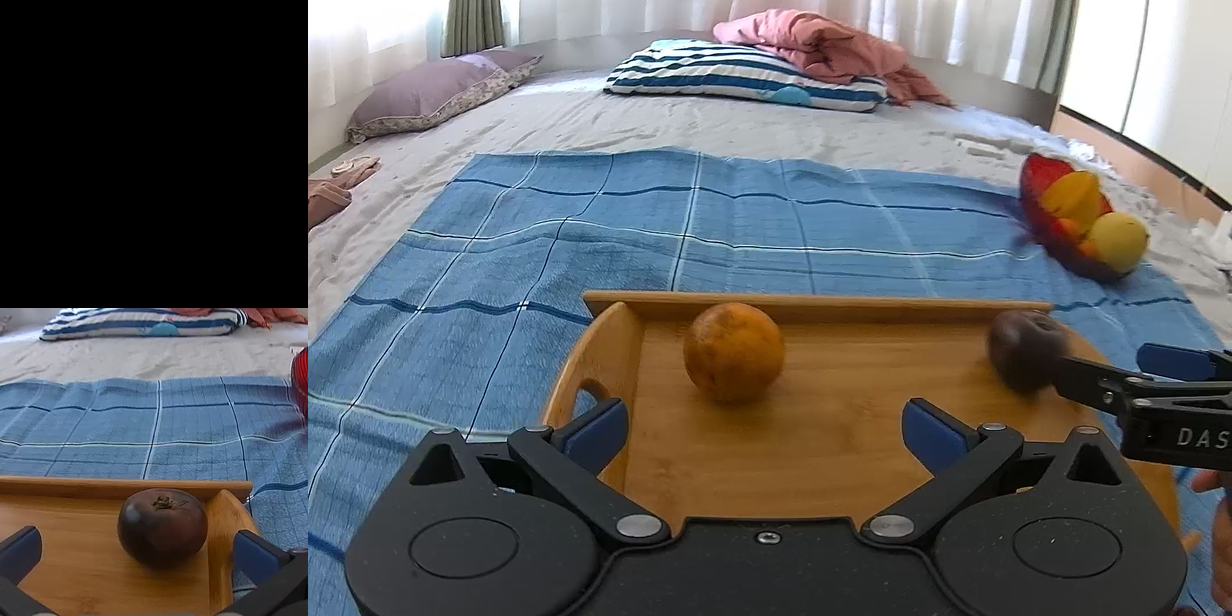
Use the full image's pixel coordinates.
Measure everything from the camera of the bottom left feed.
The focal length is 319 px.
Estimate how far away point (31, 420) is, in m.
0.45
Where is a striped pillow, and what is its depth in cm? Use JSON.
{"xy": [142, 320], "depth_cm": 95.6}
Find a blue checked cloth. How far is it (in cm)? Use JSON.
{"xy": [185, 420], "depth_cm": 42.6}
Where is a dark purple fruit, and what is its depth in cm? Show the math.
Pixel: (162, 527)
Edge pixels: (117, 528), (207, 528)
Size in the image = 207 - 117 = 90 px
Actual size ≈ 6.2 cm
Distance = focal length * actual size / size in the image = 319 * 6.2 / 90 = 22.0 cm
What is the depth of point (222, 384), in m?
0.50
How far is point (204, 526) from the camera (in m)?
0.21
